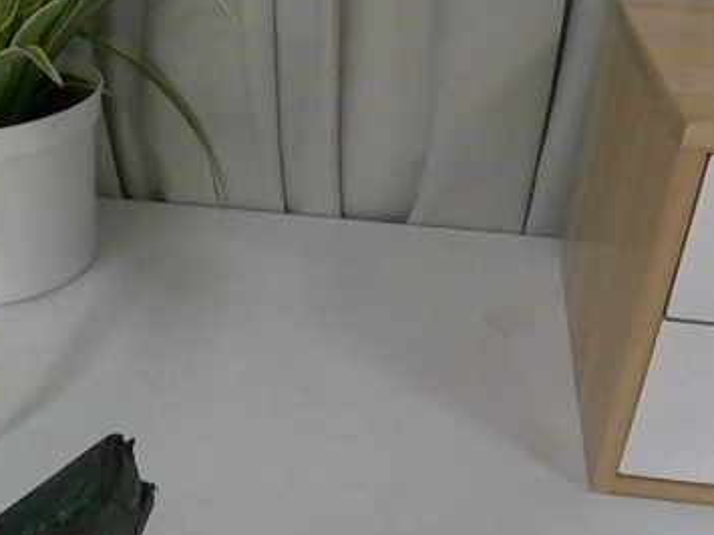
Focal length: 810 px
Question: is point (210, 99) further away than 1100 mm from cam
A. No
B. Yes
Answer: A

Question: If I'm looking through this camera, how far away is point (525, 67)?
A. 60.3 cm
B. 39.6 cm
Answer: A

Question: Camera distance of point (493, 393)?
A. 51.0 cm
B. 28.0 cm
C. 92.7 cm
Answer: A

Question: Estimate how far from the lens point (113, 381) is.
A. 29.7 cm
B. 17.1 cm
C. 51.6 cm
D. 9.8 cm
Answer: C

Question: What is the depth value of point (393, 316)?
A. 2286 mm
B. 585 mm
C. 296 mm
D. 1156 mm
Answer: B

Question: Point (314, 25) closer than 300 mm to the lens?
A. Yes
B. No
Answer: B

